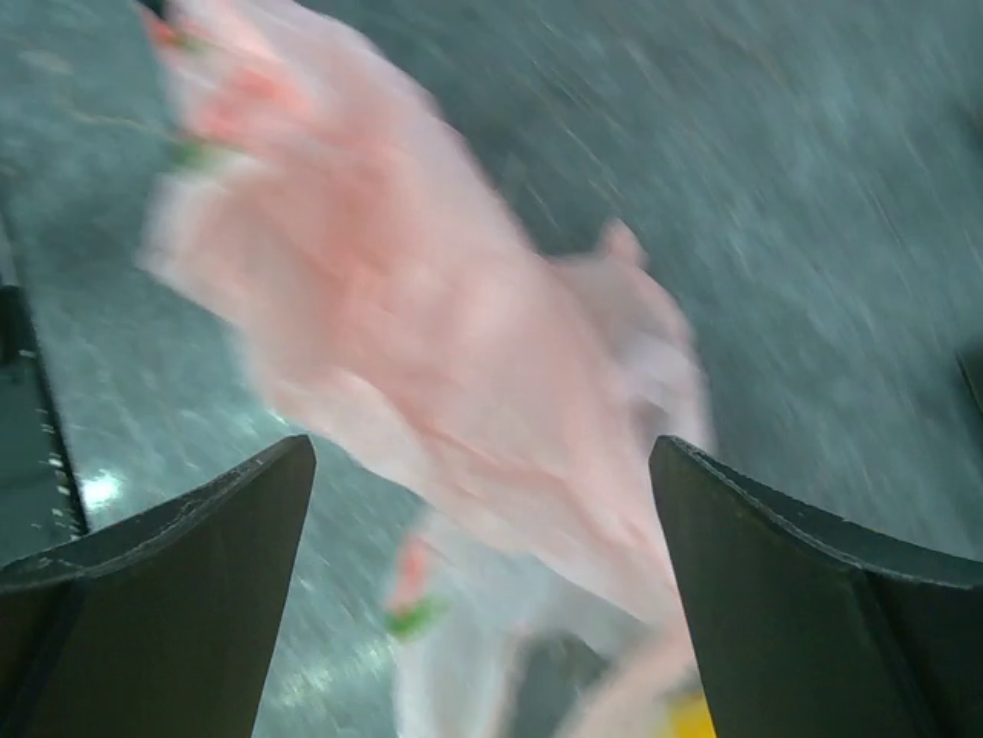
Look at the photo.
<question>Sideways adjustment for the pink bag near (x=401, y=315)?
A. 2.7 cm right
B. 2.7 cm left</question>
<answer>B</answer>
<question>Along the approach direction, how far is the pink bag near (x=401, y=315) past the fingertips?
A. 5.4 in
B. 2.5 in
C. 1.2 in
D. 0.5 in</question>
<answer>B</answer>
